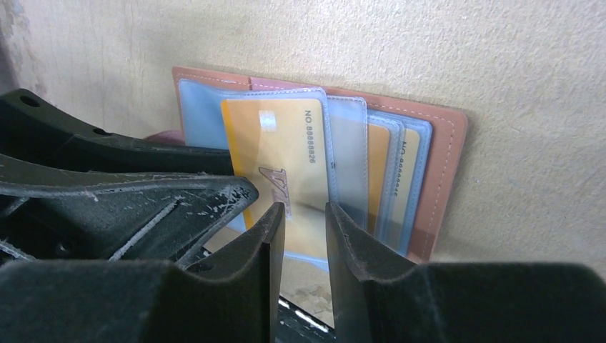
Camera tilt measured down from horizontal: 49°
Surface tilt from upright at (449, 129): 84°
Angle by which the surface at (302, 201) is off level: 6°
